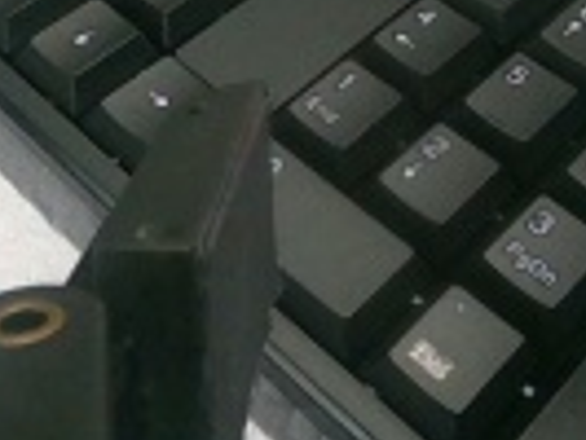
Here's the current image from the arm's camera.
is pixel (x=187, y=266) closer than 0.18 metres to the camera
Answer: yes
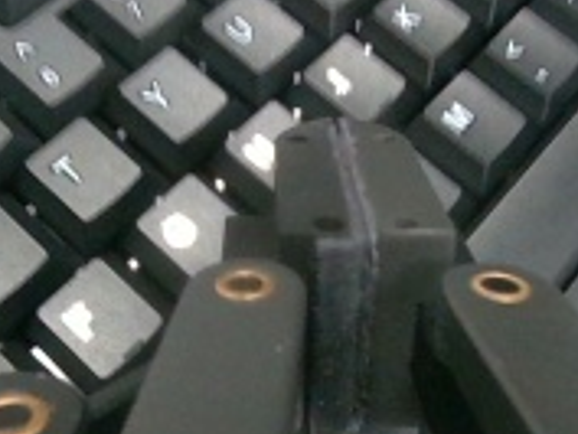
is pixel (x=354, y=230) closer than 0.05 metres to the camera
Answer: no
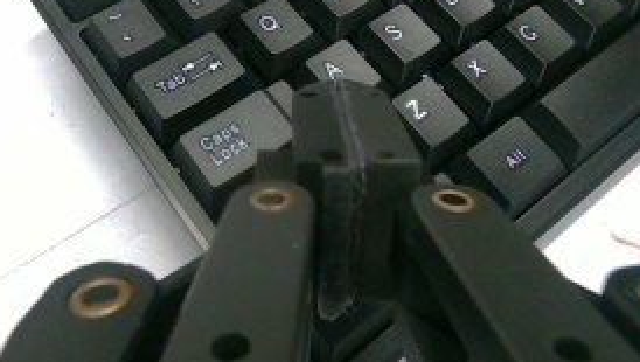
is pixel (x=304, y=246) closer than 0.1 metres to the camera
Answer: yes
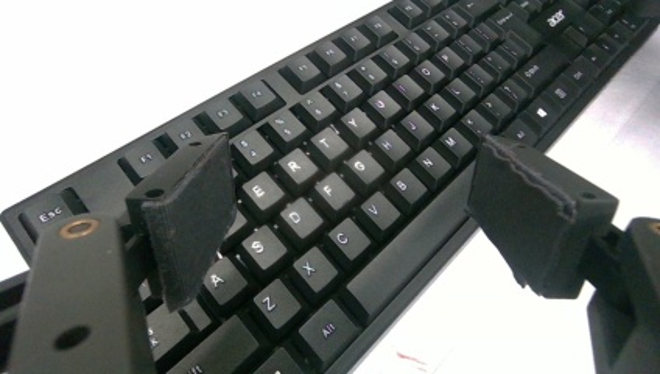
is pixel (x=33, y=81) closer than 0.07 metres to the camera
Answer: no
